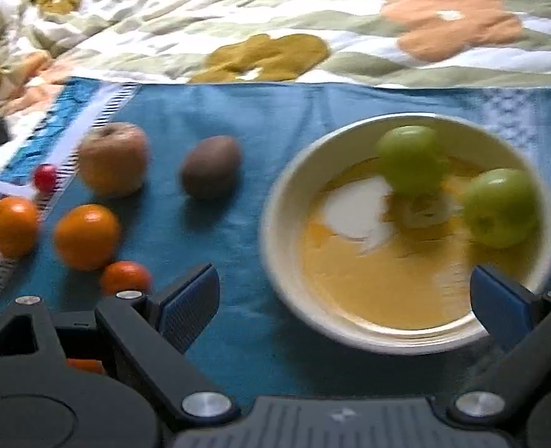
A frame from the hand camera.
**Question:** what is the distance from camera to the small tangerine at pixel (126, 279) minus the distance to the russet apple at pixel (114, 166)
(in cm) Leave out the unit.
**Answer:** -5.5

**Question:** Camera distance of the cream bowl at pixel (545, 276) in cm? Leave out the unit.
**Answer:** 24.2

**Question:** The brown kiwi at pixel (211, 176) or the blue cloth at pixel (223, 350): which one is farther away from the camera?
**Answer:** brown kiwi

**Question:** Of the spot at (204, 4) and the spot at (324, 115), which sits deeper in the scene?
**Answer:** spot at (204, 4)

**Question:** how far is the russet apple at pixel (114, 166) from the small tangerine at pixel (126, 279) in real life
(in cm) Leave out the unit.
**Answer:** 10.8

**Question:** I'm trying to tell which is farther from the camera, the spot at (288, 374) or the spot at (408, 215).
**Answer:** spot at (408, 215)

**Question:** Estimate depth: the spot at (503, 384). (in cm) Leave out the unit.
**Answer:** 6.2

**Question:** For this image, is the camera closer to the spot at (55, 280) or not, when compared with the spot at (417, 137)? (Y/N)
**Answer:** N

